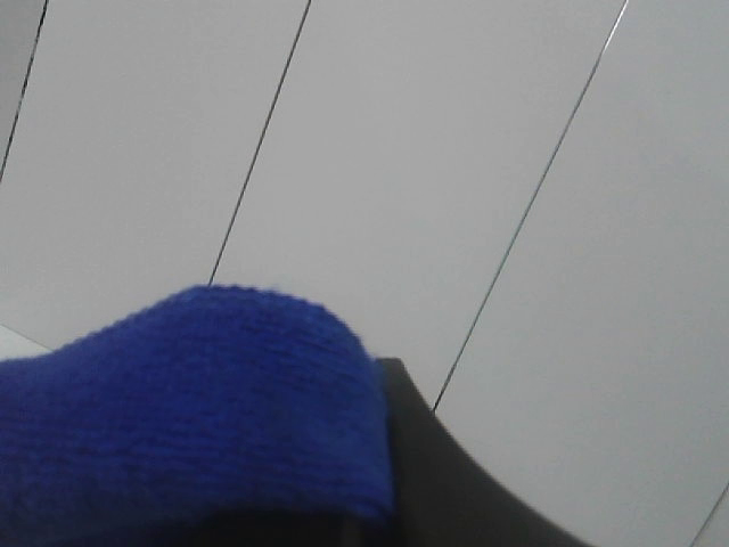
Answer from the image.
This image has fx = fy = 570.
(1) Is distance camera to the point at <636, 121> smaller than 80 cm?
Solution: Yes
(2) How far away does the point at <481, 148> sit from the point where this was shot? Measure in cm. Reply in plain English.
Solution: I'd say 58.0 cm.
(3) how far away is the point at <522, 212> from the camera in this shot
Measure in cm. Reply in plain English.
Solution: About 59.2 cm.
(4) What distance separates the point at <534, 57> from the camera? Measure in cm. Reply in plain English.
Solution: Around 54.9 cm.
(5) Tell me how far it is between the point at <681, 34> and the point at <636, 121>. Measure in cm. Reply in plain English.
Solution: I get 8.3 cm.
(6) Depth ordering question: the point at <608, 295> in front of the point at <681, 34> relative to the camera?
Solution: No
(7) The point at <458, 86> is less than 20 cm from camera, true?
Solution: No
